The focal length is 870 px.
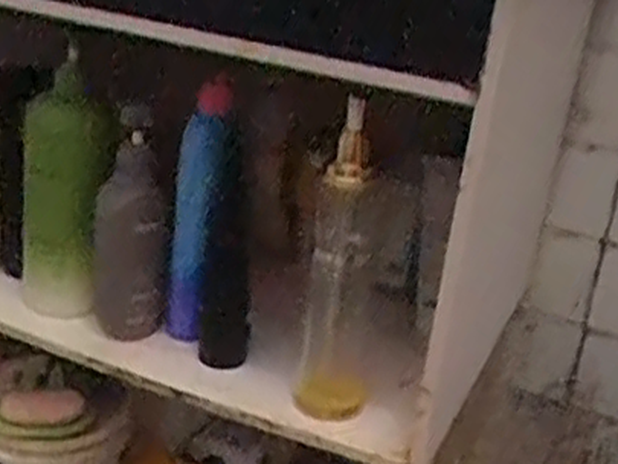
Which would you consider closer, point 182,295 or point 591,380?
point 182,295

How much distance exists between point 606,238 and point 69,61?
0.65 metres

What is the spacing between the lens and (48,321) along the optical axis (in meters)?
0.85

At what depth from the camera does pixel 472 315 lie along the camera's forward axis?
3.573ft

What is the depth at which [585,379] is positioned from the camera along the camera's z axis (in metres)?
1.09

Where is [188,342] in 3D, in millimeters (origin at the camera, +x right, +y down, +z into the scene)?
(-114, 104, 826)

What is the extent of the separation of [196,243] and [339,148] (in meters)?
0.20

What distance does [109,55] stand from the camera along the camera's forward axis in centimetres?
79.5

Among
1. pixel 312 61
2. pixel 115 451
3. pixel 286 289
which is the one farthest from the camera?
pixel 115 451

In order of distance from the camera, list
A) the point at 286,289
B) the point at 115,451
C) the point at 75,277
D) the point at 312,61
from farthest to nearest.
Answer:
the point at 115,451, the point at 75,277, the point at 286,289, the point at 312,61

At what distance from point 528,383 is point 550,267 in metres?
0.16

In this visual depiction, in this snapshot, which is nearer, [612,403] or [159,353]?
[159,353]

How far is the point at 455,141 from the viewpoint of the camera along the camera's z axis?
2.410 feet

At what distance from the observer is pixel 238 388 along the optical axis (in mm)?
766

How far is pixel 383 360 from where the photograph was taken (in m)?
0.82

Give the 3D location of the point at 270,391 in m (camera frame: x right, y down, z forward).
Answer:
(-0.033, 0.139, 0.763)

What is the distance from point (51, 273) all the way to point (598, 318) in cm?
65.2

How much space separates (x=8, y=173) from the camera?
875mm

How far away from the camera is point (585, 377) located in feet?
3.58

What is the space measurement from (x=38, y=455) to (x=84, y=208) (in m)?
0.28

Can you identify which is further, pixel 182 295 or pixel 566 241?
pixel 566 241

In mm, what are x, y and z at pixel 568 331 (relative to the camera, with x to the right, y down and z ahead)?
(322, 124, 1085)

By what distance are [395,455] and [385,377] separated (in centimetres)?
11.4
